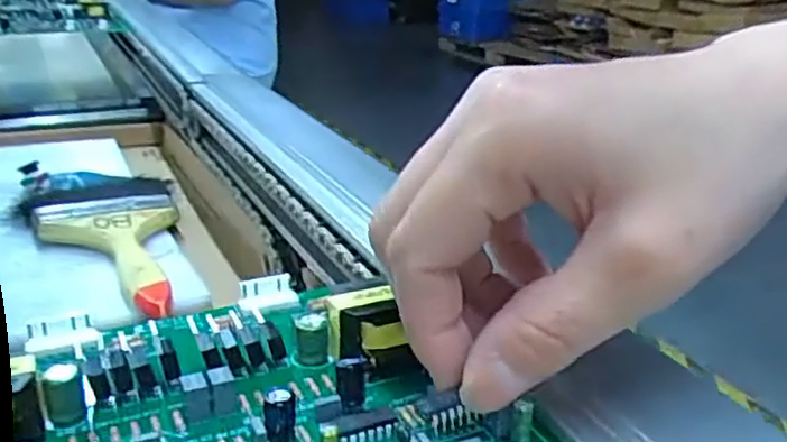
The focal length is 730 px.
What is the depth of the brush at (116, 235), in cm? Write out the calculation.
Opposite edges: (21, 210), (177, 210)
True span parallel to the image plane ≈ 10.4 cm
Span in the image = 177 − 21 = 156 px
Distance from the camera = focal length × true span / span in the image = 730 × 10.4 / 156 = 48.7 cm
